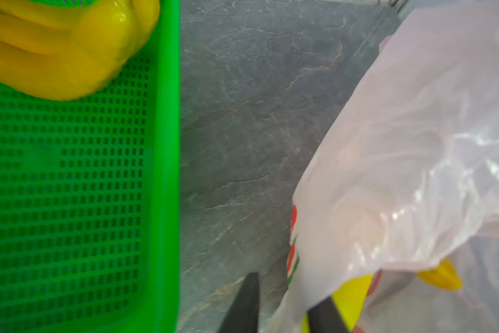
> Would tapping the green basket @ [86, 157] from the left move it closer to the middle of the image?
yes
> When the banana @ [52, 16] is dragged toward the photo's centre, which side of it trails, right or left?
left
